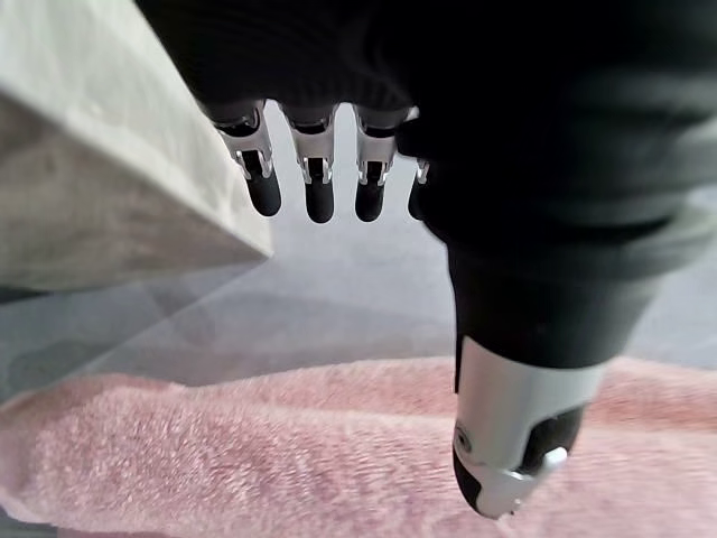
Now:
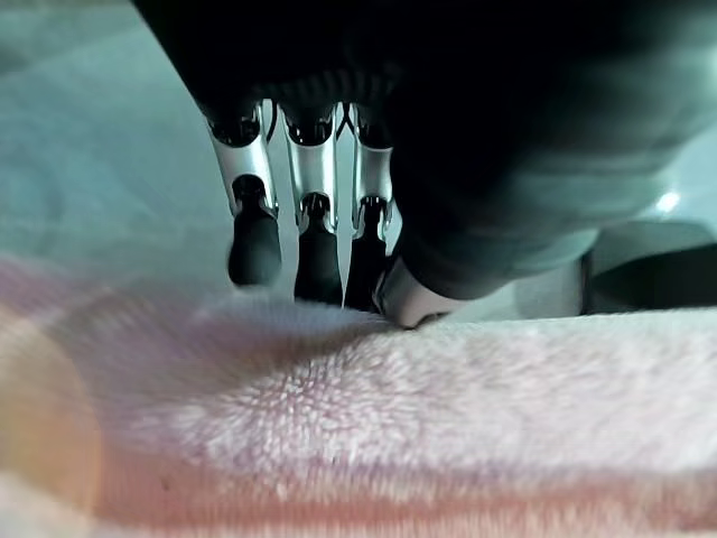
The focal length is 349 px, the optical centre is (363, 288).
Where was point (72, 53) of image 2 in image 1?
[179, 317]
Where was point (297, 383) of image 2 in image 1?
out of view
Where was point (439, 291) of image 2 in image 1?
on the gripper
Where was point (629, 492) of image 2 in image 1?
out of view
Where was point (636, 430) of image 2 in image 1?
out of view
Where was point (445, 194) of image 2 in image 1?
on the gripper
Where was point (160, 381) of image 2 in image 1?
out of view
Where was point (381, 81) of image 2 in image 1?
on the gripper
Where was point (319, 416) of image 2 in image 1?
out of view
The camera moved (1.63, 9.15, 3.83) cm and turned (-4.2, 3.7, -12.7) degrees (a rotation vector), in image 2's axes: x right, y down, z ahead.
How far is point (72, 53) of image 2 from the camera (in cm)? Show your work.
Same point in image 1: (179, 317)
Lens distortion: small
With the camera's turn undone = (179, 317) rotated by (4.2, -3.7, 12.7) degrees = (150, 247)
Parallax in y = 247 - 53 = 194 px
Pixels from centre = 247 - 288 = -41 px
Depth = (focal length * move down - pixels from centre * move ahead) / parallax = (349 * 9.15 - (-41) * 3.83) / 194 = (3193.35 - (-157.03)) / 194 = 3350.38 / 194 = 17.3 cm
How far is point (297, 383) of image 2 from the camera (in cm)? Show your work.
Same point in image 1: out of view, so can't triangulate
Depth by eye ≈ 10.1 cm
